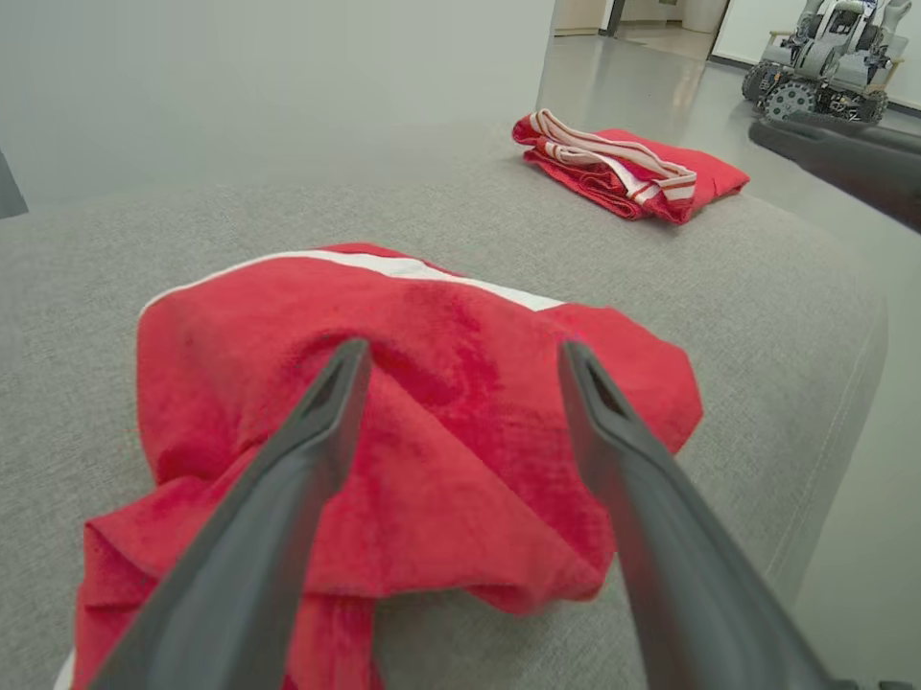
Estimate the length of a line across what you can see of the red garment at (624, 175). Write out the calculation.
Physical size ≈ 6.8 cm
Opposite edges: (614, 213), (636, 136)
Apparent size = sqrt((636 - 614)^2 + (213 - 136)^2) = 80 px
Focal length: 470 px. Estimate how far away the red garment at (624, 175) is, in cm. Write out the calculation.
Depth = focal length * physical size / apparent size = 470 * 6.8 / 80 = 40.0 cm
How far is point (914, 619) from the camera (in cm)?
50.6
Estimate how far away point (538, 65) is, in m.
1.02
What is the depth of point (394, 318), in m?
0.13
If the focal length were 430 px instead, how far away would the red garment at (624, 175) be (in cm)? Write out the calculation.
Depth = focal length * physical size / apparent size = 430 * 6.8 / 80 = 36.5 cm
